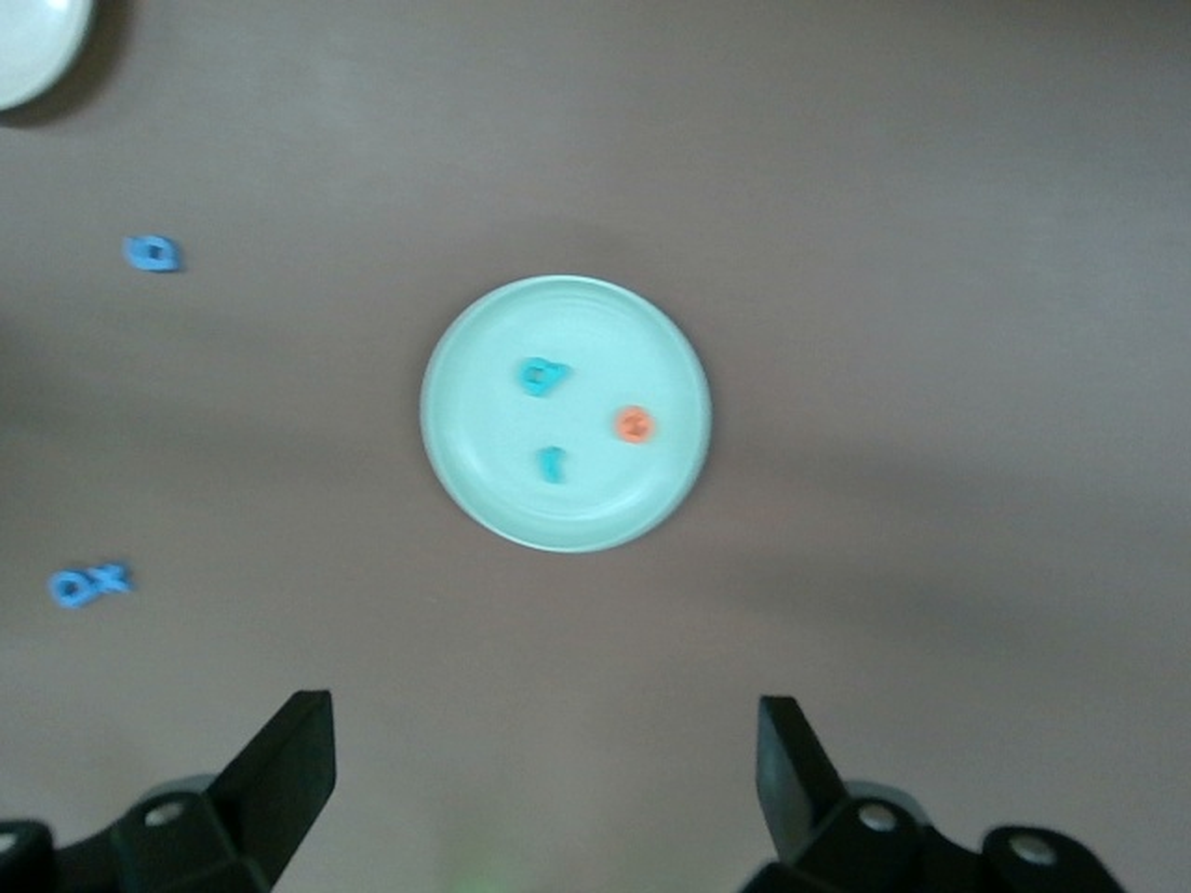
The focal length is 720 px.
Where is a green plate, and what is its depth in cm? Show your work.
Location: (568, 404)
Edges: (421, 413), (709, 413)
Span in pixels = 709 - 421 = 288 px
True span ~ 20.2 cm
Depth = focal length * true span / span in pixels = 720 * 20.2 / 288 = 50.5 cm
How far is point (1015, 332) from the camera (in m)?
0.496
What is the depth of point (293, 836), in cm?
13.0
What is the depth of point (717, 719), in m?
0.585
